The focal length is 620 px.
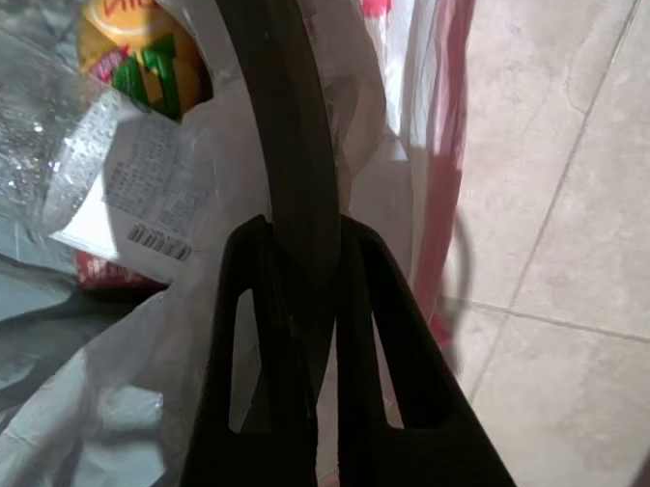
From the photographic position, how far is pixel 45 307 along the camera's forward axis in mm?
218

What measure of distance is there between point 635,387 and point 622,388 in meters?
0.010

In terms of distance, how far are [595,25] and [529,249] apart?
161mm

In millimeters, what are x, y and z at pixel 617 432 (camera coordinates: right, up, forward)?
(254, -166, 567)

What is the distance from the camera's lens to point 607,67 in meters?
0.444

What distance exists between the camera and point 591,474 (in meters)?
0.582

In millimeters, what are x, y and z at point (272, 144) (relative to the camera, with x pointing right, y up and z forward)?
(-9, 17, 110)

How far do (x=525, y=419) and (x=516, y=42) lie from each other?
0.312 m

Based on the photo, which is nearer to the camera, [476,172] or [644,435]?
[476,172]

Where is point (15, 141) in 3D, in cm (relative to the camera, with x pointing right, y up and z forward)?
(-10.4, 3.5, 20.0)

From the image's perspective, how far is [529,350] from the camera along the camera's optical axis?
1.730 ft

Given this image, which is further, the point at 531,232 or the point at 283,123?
the point at 531,232

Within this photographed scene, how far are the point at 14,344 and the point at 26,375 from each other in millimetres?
14

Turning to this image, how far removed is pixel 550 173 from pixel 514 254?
0.216 ft

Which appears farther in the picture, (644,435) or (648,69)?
(644,435)

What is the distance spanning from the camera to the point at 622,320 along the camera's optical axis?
0.524m

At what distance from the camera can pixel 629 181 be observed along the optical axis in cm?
48.0

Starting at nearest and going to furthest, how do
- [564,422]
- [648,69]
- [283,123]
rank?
1. [283,123]
2. [648,69]
3. [564,422]

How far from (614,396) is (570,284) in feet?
0.397

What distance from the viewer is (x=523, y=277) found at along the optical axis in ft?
1.648

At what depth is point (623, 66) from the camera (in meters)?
0.445

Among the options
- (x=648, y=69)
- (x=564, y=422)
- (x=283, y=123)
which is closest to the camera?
(x=283, y=123)

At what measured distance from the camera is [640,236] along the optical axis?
0.498 meters
